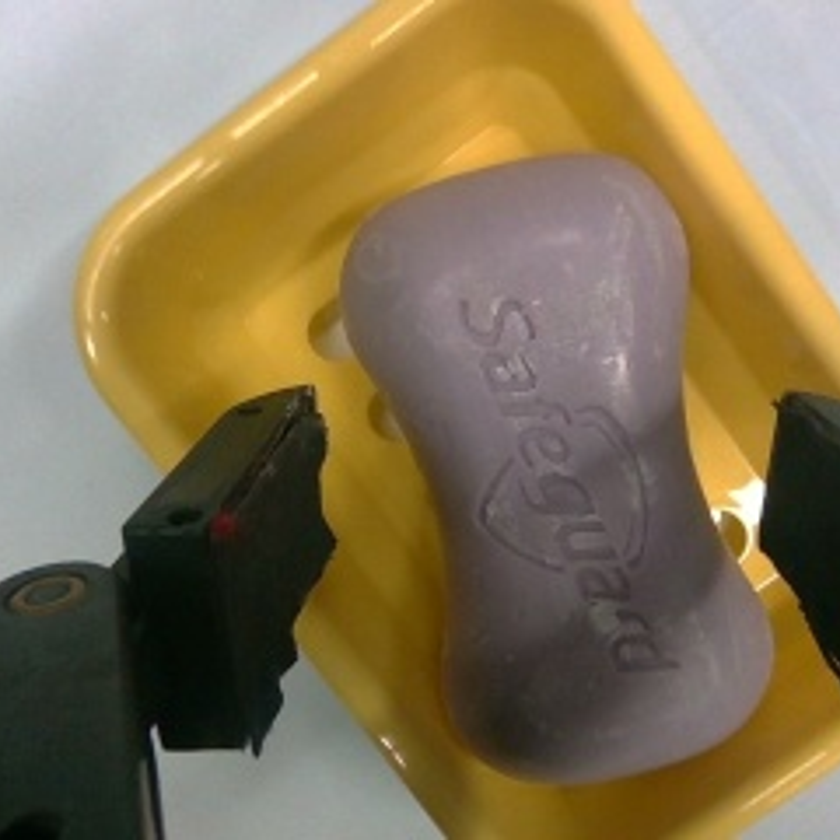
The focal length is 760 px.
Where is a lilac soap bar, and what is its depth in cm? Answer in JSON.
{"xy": [516, 271], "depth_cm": 10.0}
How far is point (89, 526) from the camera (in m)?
0.147
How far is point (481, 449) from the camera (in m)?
0.104
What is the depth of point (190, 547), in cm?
6.7
